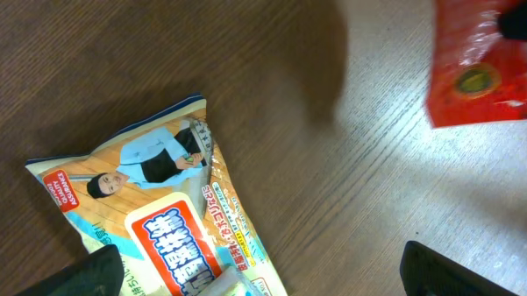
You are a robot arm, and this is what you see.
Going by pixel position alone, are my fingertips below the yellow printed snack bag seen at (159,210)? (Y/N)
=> Y.
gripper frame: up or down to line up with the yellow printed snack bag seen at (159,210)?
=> The gripper should go down.
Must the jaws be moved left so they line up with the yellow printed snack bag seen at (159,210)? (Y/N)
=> Y
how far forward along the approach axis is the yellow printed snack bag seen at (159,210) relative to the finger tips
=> Around 101 millimetres to go.
